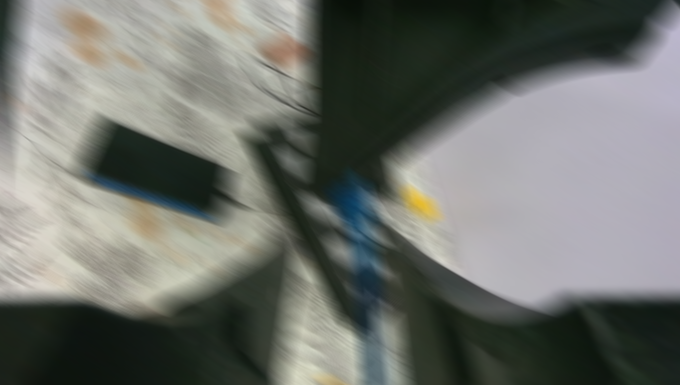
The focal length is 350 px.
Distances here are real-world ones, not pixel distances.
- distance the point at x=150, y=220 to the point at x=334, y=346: 0.28 meters
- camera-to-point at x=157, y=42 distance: 0.47 meters
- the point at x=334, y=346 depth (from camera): 0.47 meters
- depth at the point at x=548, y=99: 0.62 meters
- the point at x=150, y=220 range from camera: 0.37 meters
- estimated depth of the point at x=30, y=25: 0.37 meters
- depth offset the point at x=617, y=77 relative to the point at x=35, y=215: 0.24 meters
